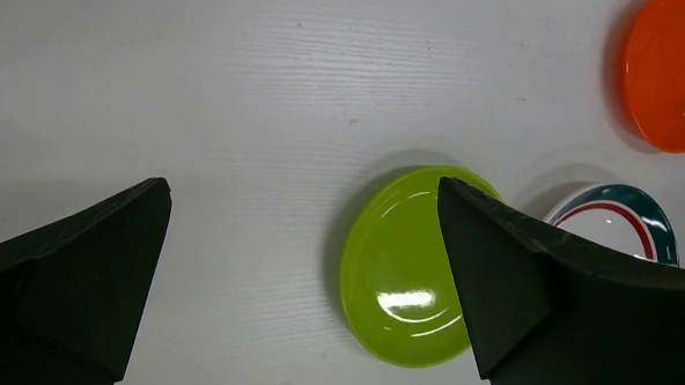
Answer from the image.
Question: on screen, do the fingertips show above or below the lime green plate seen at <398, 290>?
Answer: above

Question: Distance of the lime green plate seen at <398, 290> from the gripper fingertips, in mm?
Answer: about 218 mm

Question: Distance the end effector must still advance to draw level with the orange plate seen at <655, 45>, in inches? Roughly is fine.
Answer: about 9 in

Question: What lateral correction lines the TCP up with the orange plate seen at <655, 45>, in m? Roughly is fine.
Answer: 0.31 m right

